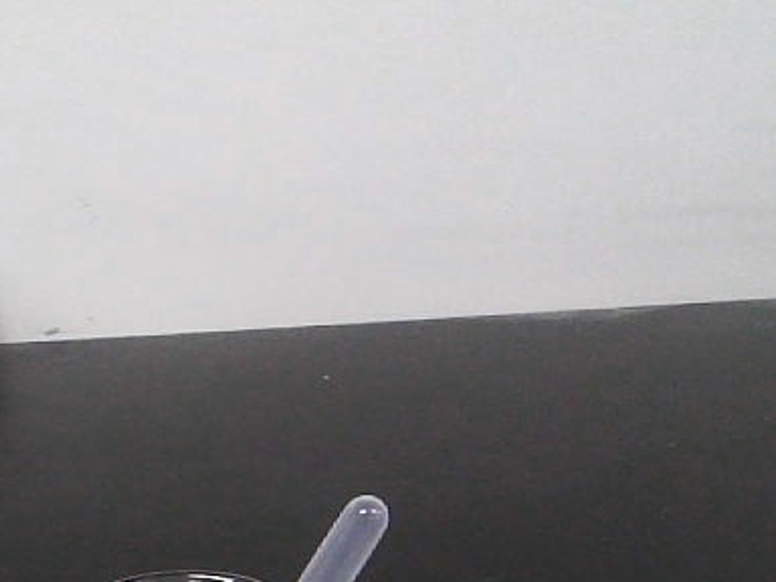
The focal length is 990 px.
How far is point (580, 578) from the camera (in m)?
0.449
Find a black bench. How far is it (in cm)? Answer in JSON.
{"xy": [609, 512], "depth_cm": 50.4}
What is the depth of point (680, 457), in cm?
55.8
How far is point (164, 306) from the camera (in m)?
0.834
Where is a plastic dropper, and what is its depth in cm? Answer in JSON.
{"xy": [332, 560], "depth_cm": 23.8}
